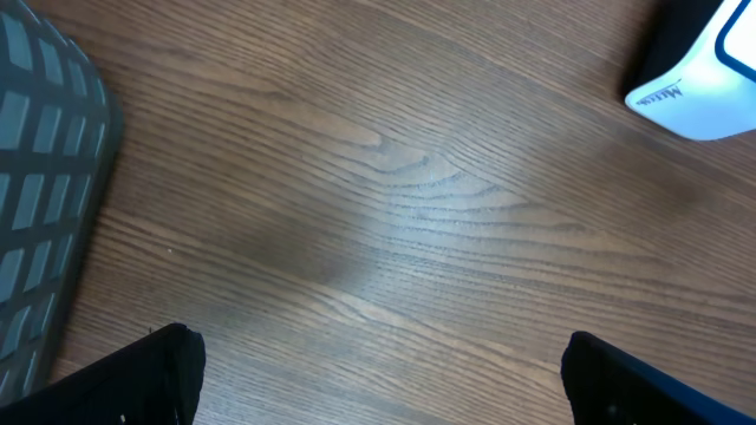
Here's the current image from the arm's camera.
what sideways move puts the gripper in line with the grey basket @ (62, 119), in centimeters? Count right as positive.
-15.4
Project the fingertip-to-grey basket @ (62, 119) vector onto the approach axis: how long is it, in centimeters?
11.4
